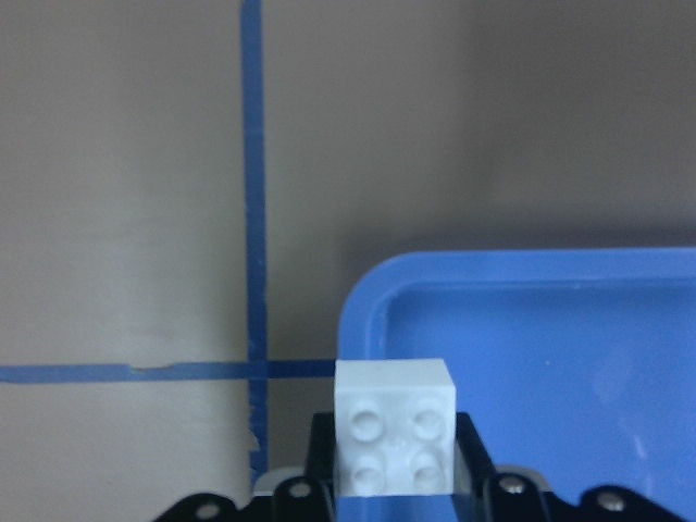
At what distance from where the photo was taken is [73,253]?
0.236 meters

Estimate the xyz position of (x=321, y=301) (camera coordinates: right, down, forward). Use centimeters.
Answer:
(-1.4, 1.9, 24.4)

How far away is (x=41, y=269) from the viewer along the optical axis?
23.7 cm

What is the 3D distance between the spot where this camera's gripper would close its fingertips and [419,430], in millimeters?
33

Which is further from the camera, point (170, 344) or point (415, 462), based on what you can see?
point (170, 344)

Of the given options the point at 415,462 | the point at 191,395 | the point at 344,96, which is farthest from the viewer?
the point at 191,395

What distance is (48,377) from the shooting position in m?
0.247

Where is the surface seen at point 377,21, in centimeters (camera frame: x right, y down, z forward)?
(1.2, -10.7, 22.3)

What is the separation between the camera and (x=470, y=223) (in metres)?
0.238

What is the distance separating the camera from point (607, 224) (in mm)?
241

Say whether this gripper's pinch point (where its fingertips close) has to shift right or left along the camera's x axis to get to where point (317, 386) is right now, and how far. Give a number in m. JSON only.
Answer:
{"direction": "left", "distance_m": 0.029}

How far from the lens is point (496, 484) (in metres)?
0.113

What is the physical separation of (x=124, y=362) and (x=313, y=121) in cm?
14.8

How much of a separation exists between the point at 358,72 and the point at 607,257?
0.455 ft

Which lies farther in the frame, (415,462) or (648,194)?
(648,194)

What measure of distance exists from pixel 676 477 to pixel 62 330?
0.327 metres

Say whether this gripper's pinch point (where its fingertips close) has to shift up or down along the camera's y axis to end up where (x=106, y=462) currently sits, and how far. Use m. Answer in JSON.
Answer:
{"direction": "down", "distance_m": 0.044}

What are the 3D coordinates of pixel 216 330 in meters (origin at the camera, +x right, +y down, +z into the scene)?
(-0.065, 0.033, 0.246)

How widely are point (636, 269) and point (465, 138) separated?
0.316 ft

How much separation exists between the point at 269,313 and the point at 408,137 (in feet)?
0.349

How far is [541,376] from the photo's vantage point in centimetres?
25.6

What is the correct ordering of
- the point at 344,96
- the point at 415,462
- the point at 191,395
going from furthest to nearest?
the point at 191,395 → the point at 344,96 → the point at 415,462

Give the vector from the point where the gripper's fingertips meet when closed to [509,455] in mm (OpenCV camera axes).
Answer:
(71, 43, 103)

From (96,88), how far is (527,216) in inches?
8.07

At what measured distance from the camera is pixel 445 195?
236mm

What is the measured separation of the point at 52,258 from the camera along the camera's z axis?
0.775 ft
